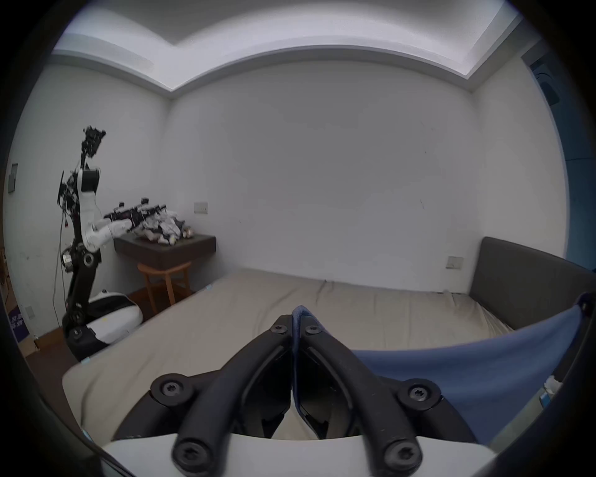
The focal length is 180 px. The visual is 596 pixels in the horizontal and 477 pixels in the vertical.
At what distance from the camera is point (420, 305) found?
3.018 ft

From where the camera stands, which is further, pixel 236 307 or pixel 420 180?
pixel 420 180

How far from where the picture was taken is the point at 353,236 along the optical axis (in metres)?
1.193

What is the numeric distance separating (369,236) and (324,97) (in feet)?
3.655

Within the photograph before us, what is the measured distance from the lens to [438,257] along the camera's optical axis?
1.063 meters

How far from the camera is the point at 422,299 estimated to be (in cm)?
99.9

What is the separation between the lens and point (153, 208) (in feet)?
2.971

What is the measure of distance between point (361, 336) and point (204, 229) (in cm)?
147.9

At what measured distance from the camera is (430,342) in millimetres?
575

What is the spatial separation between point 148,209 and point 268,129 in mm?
1045

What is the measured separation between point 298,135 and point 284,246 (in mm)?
833

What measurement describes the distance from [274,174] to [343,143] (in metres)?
0.548

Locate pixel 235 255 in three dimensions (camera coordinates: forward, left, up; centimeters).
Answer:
(142.9, 52.8, -13.8)

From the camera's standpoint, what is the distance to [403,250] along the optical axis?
44.31 inches

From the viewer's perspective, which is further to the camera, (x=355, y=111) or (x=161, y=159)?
(x=161, y=159)

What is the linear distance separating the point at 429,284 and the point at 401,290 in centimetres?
25.9

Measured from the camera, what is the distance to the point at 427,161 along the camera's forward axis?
976 mm

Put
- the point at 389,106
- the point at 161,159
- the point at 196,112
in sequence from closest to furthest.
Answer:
1. the point at 389,106
2. the point at 196,112
3. the point at 161,159

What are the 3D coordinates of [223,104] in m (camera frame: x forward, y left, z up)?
(1.231, 0.694, 1.247)

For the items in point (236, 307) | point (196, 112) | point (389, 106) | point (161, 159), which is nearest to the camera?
point (236, 307)

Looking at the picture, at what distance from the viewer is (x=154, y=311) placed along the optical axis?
3.630ft

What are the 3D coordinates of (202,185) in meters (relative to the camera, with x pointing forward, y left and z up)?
(1.401, 0.868, 0.490)

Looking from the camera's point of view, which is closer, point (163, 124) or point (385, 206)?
point (385, 206)
